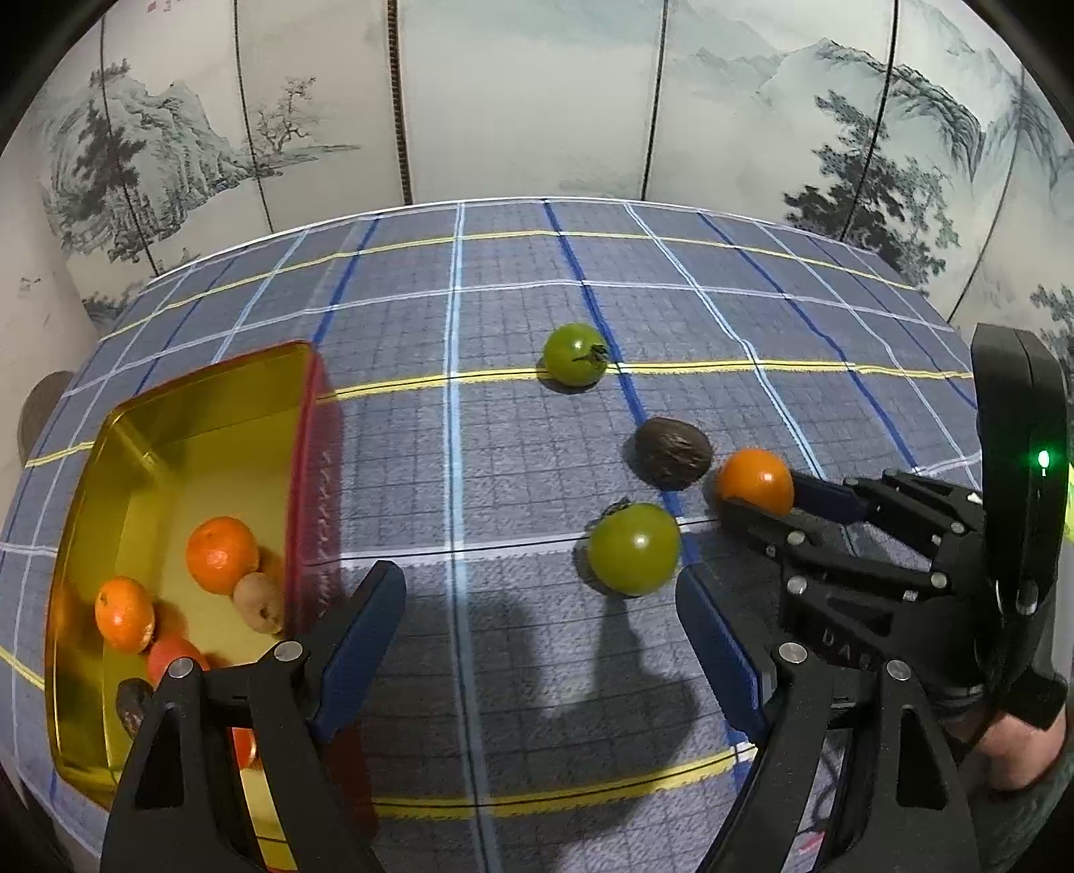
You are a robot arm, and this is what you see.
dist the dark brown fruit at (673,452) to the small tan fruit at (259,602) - 189 mm
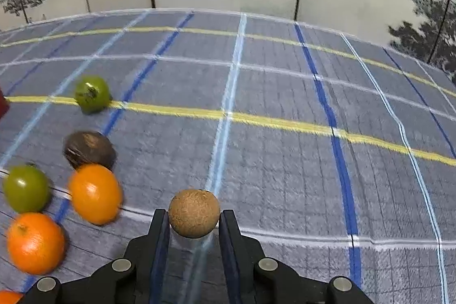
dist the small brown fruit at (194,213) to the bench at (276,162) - 108 mm
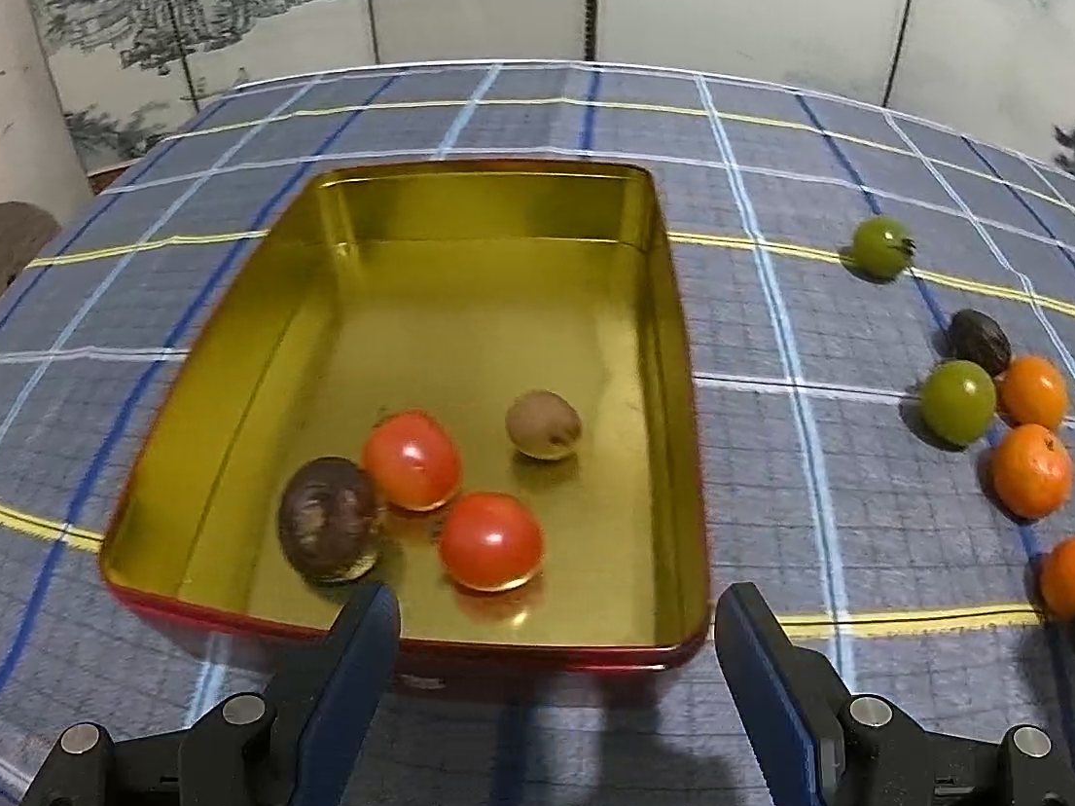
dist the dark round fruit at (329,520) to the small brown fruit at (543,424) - 82 mm
